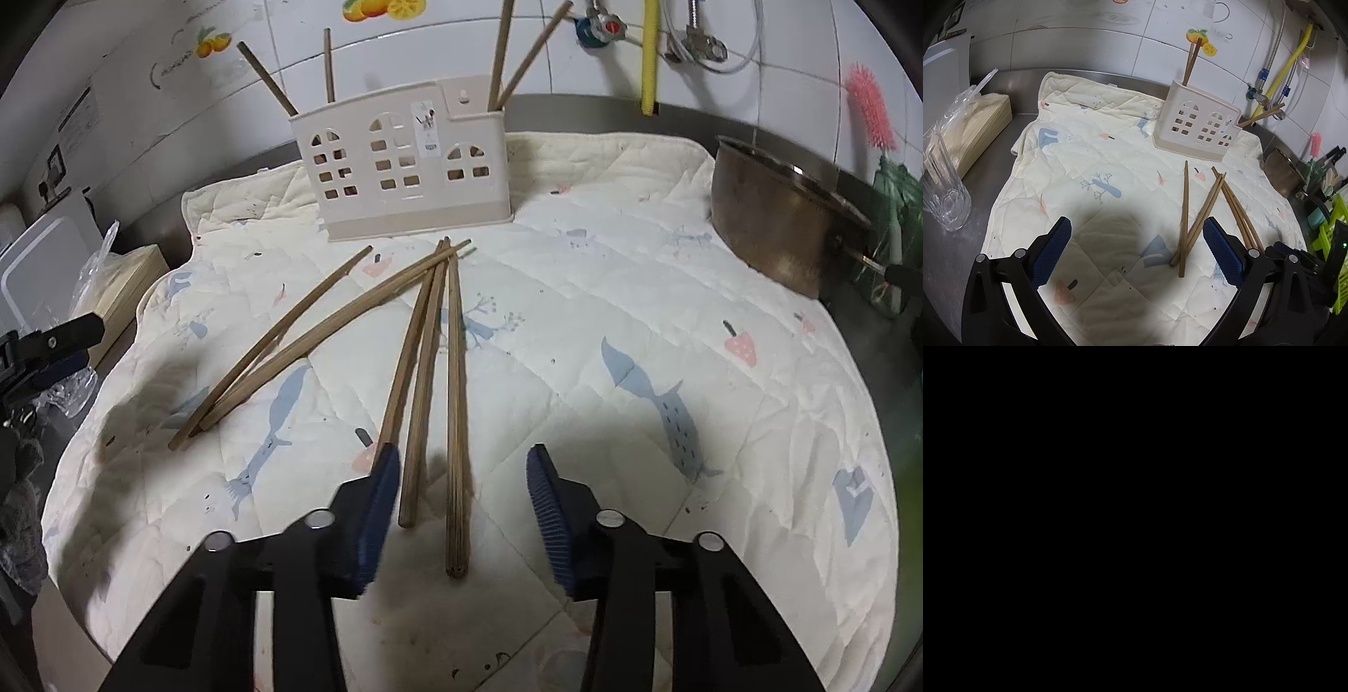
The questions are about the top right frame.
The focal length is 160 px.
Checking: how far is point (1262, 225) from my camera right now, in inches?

The camera is 10.0 in from point (1262, 225).

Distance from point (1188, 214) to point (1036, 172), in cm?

Approximately 23.9 cm.

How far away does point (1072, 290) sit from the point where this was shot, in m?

The depth is 0.122 m.

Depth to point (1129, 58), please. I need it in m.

0.323 m.

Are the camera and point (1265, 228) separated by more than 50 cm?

No.

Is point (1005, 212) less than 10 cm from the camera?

No.

